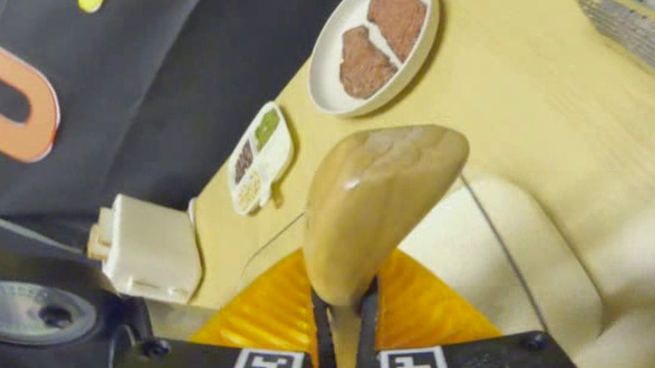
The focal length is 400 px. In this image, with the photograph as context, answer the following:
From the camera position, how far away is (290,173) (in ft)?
1.721

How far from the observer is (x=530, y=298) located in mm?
220

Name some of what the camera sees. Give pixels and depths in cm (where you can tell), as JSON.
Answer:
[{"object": "cream chopstick holder", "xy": [152, 249], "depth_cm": 59.5}, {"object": "wooden spoon", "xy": [378, 197], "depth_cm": 8.5}, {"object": "cooker lid", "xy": [17, 307]}]

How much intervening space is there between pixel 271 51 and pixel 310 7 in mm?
121

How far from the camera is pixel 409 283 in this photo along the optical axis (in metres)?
0.120

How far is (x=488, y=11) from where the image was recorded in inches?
12.24

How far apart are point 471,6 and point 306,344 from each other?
372 millimetres

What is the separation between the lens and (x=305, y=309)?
4.27 inches

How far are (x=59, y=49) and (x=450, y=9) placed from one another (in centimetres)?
72.1

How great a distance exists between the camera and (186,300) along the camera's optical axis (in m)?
0.667

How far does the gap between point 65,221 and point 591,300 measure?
3.370ft

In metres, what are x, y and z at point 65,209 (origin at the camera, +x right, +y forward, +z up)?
(-0.641, 0.807, -0.117)

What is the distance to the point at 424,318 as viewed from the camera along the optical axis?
101 mm

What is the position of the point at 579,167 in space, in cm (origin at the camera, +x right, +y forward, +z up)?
(16.8, 22.2, 0.2)

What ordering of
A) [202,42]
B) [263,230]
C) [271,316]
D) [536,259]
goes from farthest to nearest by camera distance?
[202,42] → [263,230] → [536,259] → [271,316]

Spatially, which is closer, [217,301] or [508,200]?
[508,200]

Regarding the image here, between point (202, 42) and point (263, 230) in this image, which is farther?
point (202, 42)

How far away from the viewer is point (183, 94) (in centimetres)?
72.5
